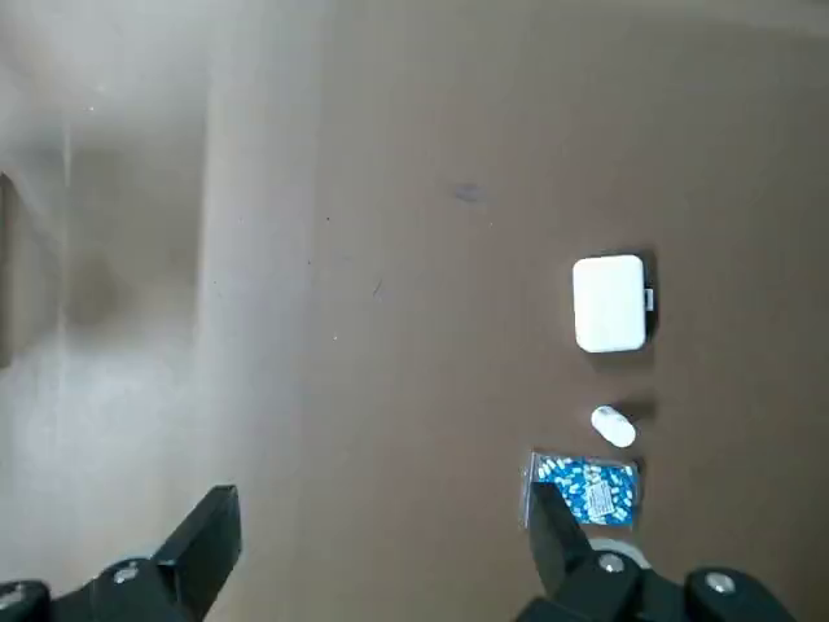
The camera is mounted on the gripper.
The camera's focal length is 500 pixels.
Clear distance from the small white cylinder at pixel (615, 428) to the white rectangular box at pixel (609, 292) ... 0.07 m
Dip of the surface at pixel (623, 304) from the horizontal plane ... 8 deg
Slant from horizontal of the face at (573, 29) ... 0 deg
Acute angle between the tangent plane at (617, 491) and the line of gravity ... 85 deg
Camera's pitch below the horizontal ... 84 deg
